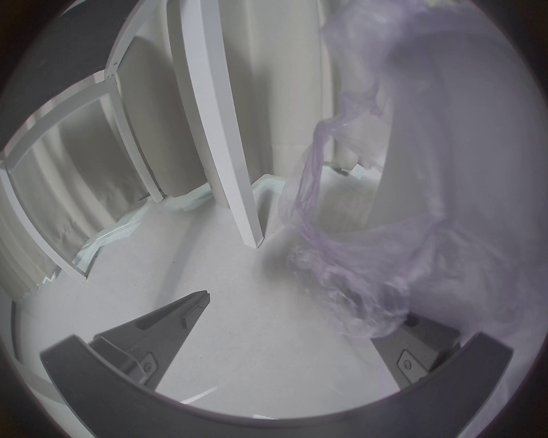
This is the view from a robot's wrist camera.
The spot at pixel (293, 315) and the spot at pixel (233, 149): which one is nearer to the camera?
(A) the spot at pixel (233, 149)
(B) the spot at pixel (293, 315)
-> A
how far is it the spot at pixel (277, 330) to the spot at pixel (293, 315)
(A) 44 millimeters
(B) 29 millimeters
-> B
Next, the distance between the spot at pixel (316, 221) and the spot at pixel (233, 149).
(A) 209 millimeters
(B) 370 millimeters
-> A
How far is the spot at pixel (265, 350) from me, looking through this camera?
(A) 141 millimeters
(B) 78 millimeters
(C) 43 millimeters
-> A
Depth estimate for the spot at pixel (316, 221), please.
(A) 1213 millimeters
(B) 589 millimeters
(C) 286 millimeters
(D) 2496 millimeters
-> C
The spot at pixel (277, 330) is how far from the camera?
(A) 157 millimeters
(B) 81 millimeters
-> A
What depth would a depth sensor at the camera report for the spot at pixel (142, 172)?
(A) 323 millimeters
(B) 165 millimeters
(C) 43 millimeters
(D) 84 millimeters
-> A
